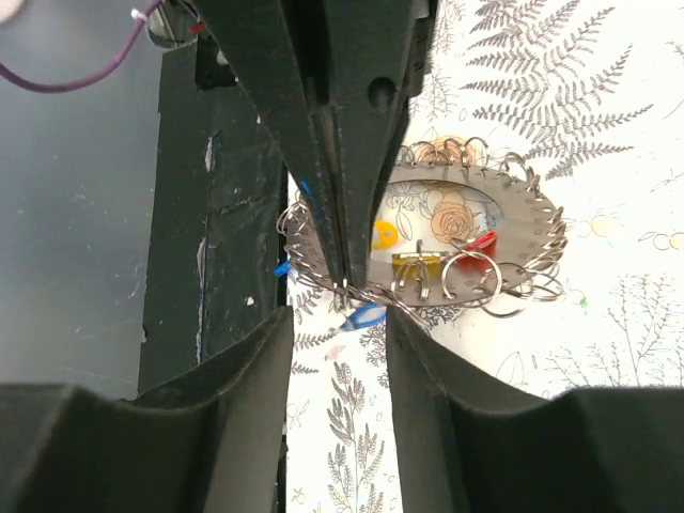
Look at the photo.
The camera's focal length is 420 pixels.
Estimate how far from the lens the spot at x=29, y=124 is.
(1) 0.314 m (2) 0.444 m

2

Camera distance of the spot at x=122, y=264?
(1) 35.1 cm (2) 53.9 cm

1

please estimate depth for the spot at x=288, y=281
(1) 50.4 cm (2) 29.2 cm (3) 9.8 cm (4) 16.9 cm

2

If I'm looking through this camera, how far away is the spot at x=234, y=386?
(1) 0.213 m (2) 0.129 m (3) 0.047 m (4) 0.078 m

4

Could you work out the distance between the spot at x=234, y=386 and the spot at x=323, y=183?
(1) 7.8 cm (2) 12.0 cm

1

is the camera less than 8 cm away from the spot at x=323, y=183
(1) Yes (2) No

2

